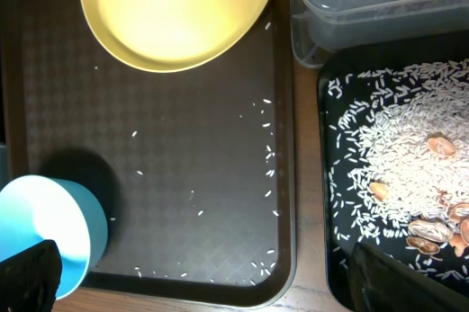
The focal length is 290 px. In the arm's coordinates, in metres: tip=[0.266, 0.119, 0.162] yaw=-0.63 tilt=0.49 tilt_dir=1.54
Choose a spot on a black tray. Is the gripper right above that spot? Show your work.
Black tray: pixel (338, 278)
Going straight down, the gripper lands at: (256, 194)
Offset right in the image ≈ 0.068 m
Offset up in the image ≈ -0.067 m
Image right, in the arm's axes = (cos(yaw), sin(yaw)) = (cos(-0.63), sin(-0.63)) = (0.808, -0.589)
Image up, in the arm's axes = (-sin(yaw), cos(yaw)) = (0.589, 0.808)
Move = offset right × image right + offset up × image up = 0.068 × (0.808, -0.589) + (-0.067) × (0.589, 0.808) = (0.015, -0.094) m
Target = tip + move = (0.266, 0.119) + (0.015, -0.094) = (0.281, 0.025) m
Length of the move = √(0.015² + (-0.094)²) = 0.095 m
Lined up (within 0.02 m)? 0.095 ≥ 0.02, so no
